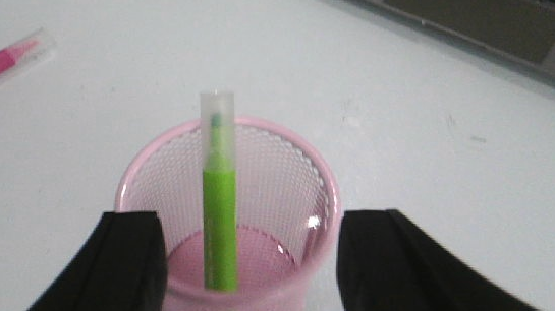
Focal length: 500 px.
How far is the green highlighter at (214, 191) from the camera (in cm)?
18.2
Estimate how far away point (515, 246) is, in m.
0.294
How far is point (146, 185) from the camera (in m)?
0.212
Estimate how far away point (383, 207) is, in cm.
31.0
